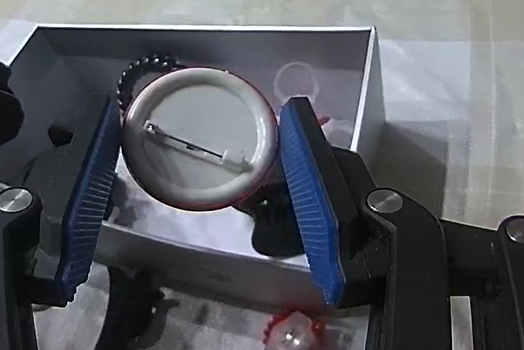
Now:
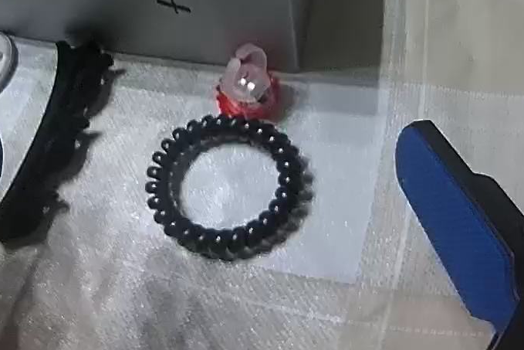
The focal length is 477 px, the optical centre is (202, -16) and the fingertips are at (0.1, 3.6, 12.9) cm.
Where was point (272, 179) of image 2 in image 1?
out of view
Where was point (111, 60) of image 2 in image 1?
[163, 294]
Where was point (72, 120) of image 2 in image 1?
[124, 348]
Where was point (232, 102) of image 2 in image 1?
out of view
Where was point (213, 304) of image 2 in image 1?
out of view
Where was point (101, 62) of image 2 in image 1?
[153, 296]
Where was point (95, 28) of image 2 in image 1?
[147, 263]
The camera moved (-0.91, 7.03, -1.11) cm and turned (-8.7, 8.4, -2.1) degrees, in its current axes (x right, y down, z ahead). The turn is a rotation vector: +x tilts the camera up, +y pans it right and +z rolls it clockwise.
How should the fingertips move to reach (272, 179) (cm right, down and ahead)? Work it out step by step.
In image 1: out of view, so can't triangulate
Depth by eye ≈ 15.1 cm
Right of the camera ≈ 2.4 cm
Down from the camera ≈ 6.6 cm
Offset = (right, down, depth) − fingertips = (2.4, 6.6, 15.1) − (0.1, 3.6, 12.9) = (2.3, 3.0, 2.2) cm
Between the fingers? no
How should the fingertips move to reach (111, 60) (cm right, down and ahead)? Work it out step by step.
In image 1: (163, 294)
Lens distortion: too large to triangulate
Depth by eye ≈ 19.3 cm
Right of the camera = (x − centre x) × depth ÷ focal length = (111 − 202) × 19.3 ÷ 477 = -3.7 cm
Down from the camera = (y − centre y) × depth ÷ focal length = (60 − (-16)) × 19.3 ÷ 477 = 3.1 cm
Offset = (right, down, depth) − fingertips = (-3.7, 3.1, 19.3) − (0.1, 3.6, 12.9) = (-3.8, -0.5, 6.4) cm
Between the fingers? no
